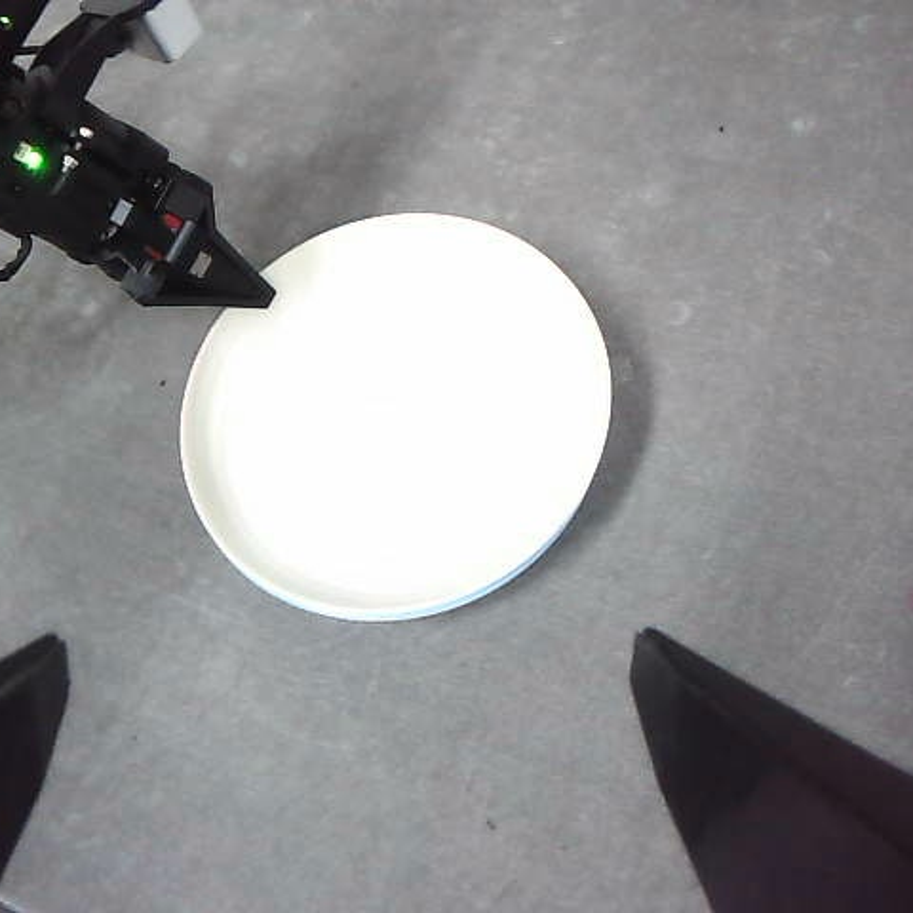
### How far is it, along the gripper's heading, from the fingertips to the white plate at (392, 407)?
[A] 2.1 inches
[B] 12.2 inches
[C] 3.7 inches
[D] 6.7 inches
[B]

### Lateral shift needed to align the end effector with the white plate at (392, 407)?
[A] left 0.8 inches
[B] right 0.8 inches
[B]

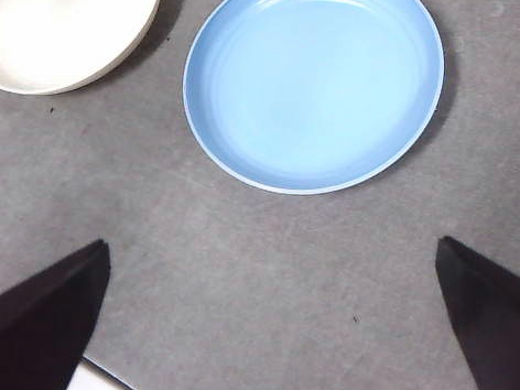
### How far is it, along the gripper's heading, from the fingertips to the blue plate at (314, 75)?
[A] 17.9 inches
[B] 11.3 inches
[B]

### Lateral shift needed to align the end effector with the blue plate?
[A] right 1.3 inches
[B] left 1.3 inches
[A]

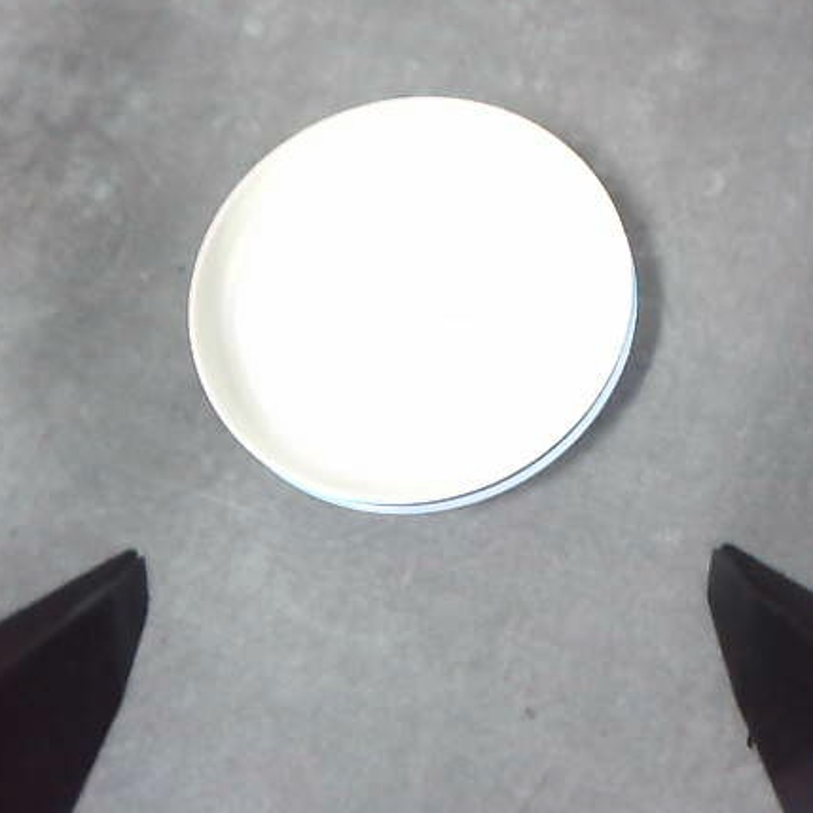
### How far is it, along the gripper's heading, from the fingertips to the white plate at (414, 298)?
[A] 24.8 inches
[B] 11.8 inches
[B]

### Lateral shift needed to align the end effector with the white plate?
left 0.3 inches

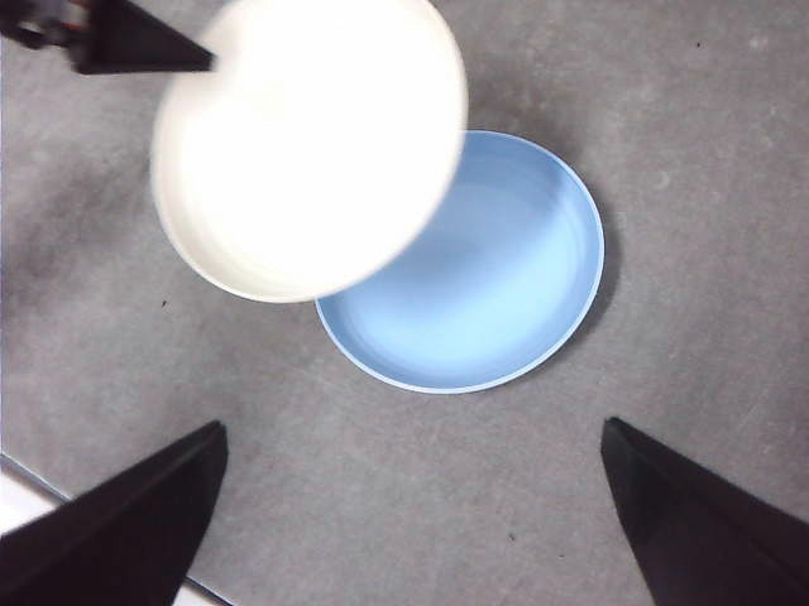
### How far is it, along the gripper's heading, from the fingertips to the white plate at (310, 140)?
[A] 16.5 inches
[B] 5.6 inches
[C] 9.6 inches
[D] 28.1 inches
[C]

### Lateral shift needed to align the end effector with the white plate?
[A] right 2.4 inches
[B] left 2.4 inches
[B]

